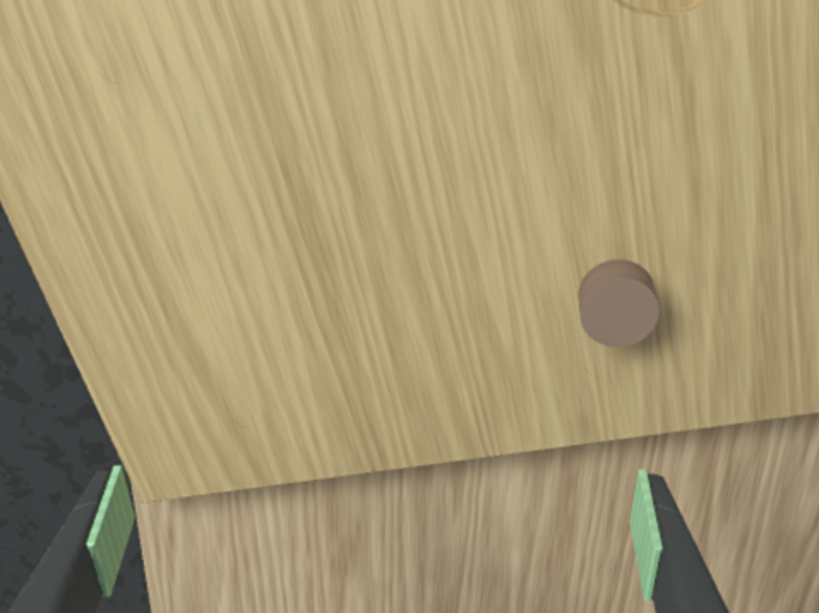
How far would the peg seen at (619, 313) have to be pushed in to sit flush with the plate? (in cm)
0.8 cm.
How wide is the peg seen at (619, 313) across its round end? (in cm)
1.5 cm.
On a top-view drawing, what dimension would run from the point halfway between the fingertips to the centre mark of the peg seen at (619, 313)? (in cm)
4.2 cm.
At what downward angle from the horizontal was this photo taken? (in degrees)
61 deg.
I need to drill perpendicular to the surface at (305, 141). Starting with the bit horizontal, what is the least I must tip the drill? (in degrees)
90 deg.
